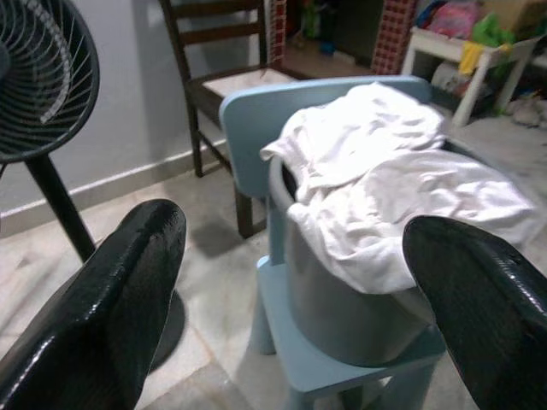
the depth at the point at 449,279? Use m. 0.081 m
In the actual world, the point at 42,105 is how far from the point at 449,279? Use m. 0.561 m
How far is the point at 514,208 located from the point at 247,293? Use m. 0.815 m
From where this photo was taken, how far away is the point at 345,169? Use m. 0.463 m
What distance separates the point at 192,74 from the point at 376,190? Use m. 1.082 m
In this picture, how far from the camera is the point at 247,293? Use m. 1.035 m
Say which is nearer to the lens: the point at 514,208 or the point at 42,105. the point at 514,208
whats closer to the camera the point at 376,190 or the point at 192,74 the point at 376,190
